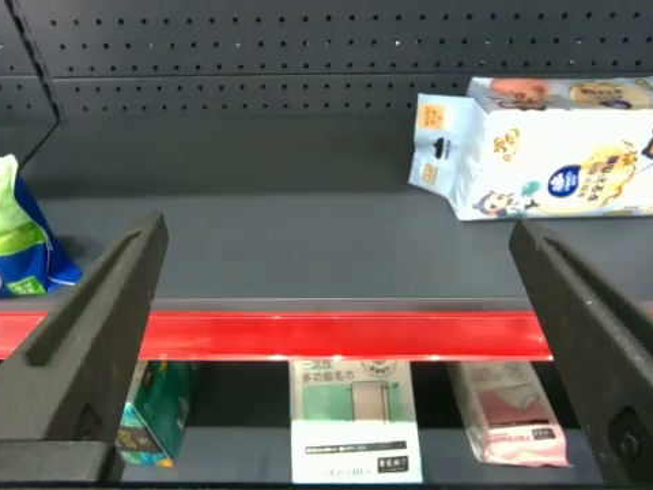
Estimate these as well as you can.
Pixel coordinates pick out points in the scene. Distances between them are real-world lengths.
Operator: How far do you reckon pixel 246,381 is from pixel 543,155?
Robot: Just about 557 millimetres.
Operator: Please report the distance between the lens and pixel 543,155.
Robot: About 352 millimetres from the camera.
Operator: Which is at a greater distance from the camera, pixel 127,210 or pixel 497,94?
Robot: Probably pixel 127,210.
